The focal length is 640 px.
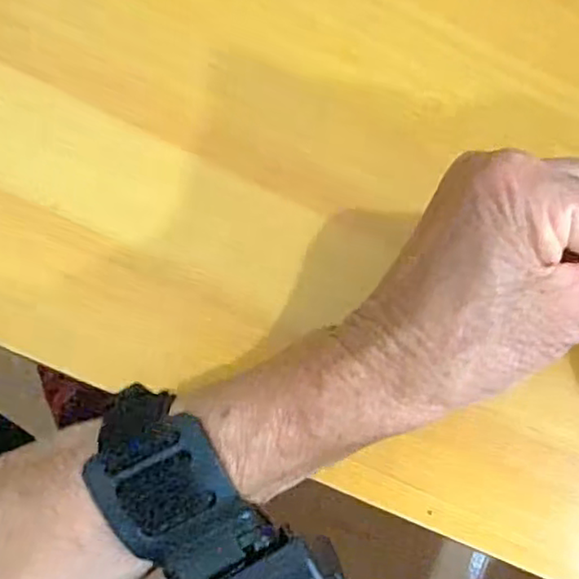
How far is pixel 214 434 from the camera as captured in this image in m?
0.192

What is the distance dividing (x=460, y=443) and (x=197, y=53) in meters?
0.196

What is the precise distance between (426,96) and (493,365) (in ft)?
0.495

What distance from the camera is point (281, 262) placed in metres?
0.270

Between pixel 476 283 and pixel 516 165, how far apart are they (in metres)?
0.038

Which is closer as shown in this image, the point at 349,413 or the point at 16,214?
the point at 349,413

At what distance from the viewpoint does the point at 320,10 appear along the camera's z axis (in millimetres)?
319

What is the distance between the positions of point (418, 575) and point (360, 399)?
58.0 centimetres

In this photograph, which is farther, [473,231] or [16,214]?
[16,214]

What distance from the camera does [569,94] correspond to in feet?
0.967

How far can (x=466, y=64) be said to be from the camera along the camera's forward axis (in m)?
0.305

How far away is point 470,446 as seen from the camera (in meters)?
0.244

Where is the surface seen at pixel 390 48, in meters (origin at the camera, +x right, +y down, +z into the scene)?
(0.049, -0.105, 0.311)

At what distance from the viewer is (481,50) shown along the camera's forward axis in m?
0.308

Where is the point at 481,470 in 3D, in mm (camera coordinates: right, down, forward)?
(78, 73, 242)

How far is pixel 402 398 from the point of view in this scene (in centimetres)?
19.2

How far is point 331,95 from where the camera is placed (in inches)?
11.83

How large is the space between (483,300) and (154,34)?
19.0cm

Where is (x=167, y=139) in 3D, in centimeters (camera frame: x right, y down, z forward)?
(-4.5, -5.7, 29.0)

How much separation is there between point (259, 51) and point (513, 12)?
120 millimetres
